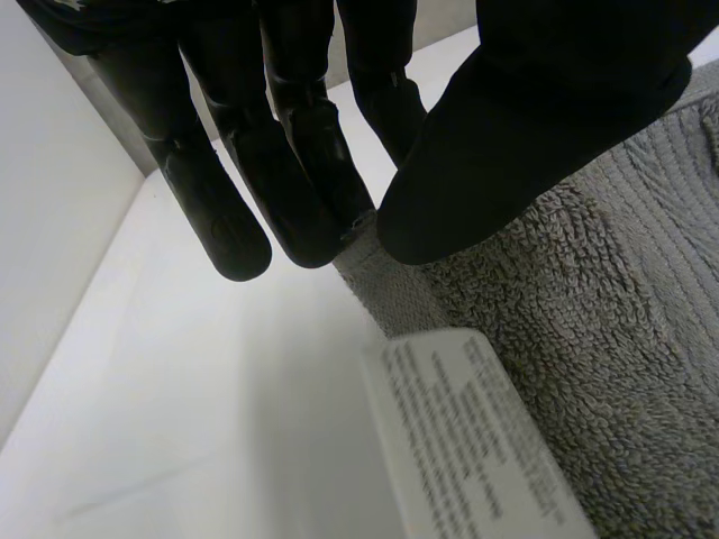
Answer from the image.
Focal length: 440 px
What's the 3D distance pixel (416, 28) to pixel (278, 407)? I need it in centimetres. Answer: A string stretched from pixel (416, 28) to pixel (278, 407) would measure 58.2 cm.
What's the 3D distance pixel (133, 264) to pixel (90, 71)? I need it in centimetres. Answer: Pixel (90, 71) lies at a distance from pixel (133, 264) of about 32.8 cm.
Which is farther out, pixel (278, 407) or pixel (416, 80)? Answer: Of pixel (278, 407) and pixel (416, 80), the one farther from the camera is pixel (416, 80).
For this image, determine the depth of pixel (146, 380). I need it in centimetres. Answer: In camera coordinates, pixel (146, 380) has a depth of 27.6 cm.
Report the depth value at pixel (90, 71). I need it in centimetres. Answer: The estimated depth of pixel (90, 71) from the camera is 57.4 cm.
